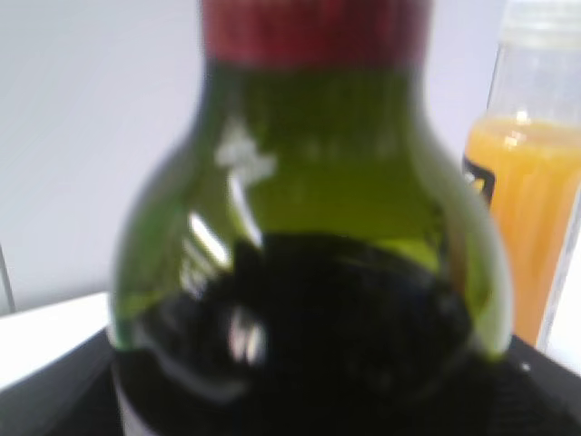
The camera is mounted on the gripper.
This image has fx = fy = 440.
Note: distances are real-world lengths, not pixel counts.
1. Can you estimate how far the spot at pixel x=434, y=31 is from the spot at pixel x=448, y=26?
1.6 cm.
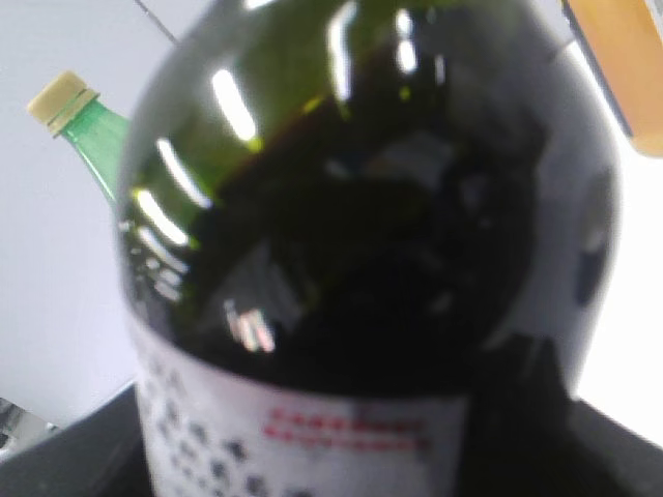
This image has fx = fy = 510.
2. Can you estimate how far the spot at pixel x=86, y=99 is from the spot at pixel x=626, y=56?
26.3 cm.
